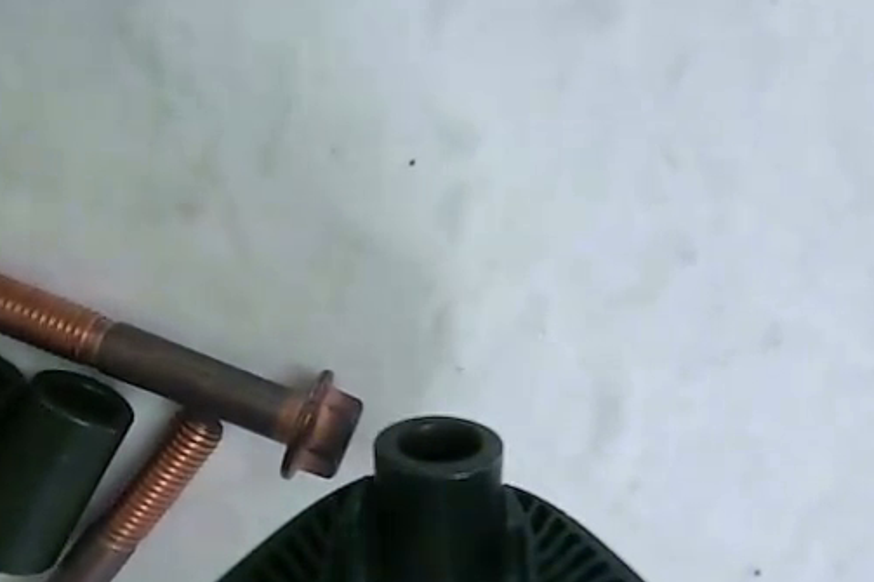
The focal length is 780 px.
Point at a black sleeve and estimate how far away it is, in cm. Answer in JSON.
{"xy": [438, 544], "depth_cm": 11.5}
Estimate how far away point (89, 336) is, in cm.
13.2
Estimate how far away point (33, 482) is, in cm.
13.1
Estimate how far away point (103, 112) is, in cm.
13.1
